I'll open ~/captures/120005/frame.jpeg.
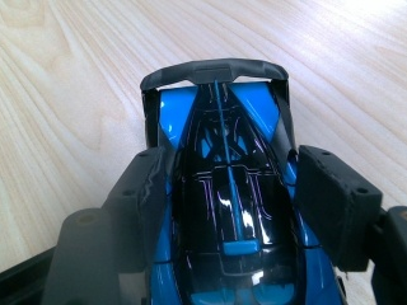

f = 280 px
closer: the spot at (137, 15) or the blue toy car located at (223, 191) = the blue toy car located at (223, 191)
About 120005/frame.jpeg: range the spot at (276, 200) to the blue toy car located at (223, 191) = 0.7in
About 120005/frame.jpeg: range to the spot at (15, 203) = 5.3in
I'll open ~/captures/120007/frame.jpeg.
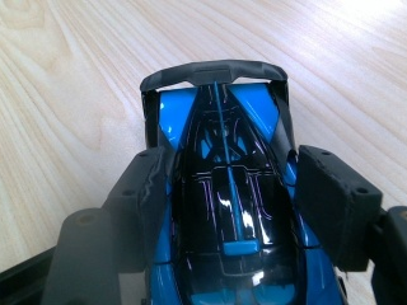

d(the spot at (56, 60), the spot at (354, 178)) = 7.8in
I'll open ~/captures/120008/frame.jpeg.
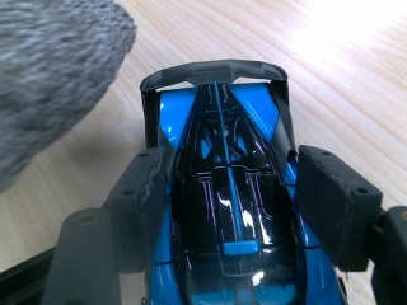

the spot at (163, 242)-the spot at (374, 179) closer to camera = the spot at (163, 242)
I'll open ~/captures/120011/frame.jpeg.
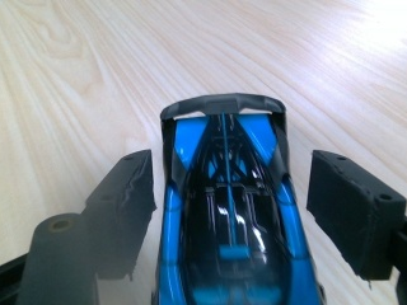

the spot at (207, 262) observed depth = 4.2in
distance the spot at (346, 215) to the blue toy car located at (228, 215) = 1.9in
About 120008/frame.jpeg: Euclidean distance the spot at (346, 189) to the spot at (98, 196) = 4.3in
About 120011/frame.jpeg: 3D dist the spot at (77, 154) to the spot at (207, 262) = 4.7in
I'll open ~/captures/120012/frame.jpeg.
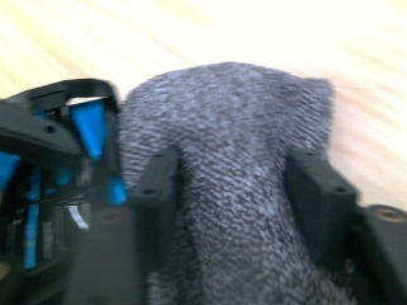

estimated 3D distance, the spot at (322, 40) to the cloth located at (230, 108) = 4.2in
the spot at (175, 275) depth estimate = 3.4in
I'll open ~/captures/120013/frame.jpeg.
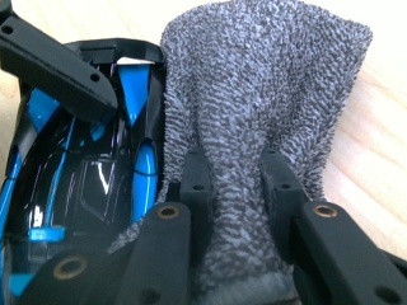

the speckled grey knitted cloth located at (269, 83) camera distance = 3.4in
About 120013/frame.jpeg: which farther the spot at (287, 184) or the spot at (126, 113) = the spot at (126, 113)
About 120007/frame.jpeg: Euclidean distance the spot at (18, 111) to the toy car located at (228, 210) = 6.0in
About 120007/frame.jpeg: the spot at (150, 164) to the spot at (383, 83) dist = 6.2in
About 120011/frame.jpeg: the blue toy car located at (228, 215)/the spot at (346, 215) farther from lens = the blue toy car located at (228, 215)
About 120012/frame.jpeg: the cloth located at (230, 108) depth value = 4.1in
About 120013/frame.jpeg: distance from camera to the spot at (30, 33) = 3.4in
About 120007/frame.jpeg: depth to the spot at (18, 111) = 6.6in
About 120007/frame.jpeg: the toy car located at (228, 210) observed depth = 3.2in
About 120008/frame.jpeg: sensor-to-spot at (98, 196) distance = 5.3in
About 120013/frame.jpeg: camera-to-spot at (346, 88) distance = 3.7in
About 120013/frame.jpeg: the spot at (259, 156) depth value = 3.3in
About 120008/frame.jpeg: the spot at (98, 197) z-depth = 5.3in
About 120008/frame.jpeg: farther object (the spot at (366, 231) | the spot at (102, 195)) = the spot at (102, 195)
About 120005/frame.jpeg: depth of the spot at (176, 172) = 3.7in
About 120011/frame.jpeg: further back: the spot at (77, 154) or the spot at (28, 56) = the spot at (28, 56)
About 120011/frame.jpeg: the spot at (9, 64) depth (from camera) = 9.8in
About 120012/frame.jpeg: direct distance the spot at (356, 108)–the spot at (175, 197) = 4.5in
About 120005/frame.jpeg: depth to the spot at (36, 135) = 6.2in
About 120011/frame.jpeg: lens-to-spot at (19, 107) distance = 8.4in
